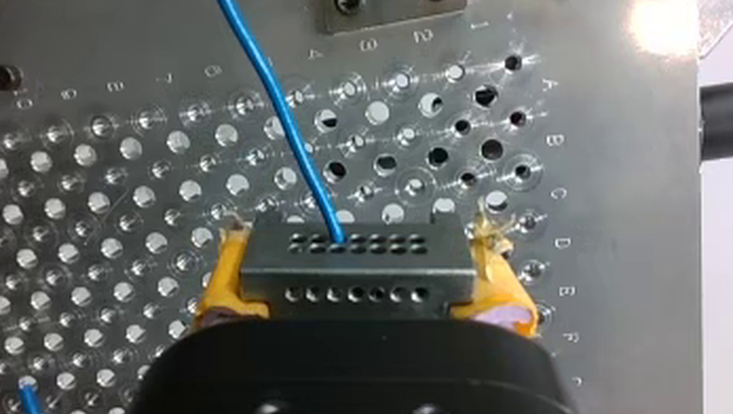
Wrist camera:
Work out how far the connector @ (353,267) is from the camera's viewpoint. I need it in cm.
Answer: It's about 11.3 centimeters away.
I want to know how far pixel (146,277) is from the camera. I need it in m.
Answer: It's roughly 0.273 meters from the lens.
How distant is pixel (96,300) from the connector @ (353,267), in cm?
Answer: Around 20.4 centimeters, point to point.
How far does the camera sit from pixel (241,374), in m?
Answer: 0.080 meters from the camera.
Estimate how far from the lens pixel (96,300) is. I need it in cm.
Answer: Maybe 27.8 centimeters.
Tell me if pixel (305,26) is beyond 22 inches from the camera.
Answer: no
